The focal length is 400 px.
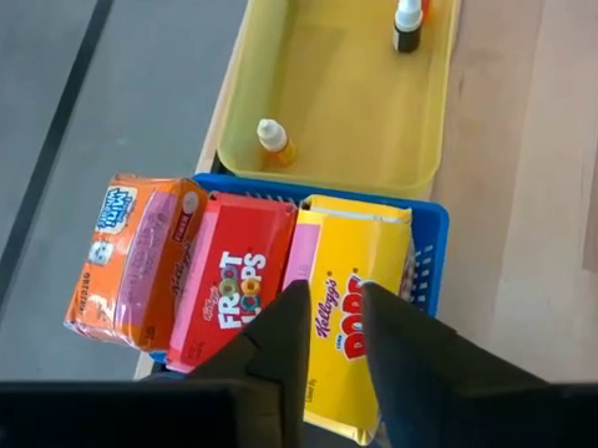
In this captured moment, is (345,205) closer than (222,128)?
Yes

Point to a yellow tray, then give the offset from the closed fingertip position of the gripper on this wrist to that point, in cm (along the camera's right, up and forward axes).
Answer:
(325, 118), offset (1.0, 10.0, 19.6)

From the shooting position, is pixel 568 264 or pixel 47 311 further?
pixel 47 311

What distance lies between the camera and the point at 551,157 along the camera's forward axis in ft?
0.860

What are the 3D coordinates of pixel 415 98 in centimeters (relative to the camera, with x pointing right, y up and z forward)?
(8.4, 9.0, 29.1)

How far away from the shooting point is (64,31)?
5.036ft

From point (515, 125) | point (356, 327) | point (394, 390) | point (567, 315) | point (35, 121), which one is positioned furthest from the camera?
point (35, 121)

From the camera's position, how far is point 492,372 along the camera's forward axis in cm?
6.0

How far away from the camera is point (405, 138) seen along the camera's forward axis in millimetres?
286

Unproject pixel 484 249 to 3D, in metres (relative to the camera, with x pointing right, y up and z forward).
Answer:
(0.119, -0.017, 0.259)

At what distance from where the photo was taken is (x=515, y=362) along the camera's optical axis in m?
0.240

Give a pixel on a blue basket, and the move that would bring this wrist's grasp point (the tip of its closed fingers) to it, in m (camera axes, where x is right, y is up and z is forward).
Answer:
[430,243], offset (0.060, 0.010, 0.107)

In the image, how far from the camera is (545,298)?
244 mm

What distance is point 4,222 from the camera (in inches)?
55.24

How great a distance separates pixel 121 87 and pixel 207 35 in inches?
13.90

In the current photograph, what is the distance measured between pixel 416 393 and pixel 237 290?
0.307 feet

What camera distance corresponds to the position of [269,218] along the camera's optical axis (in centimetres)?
15.5

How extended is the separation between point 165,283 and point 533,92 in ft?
0.875

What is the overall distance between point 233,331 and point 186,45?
1442 millimetres
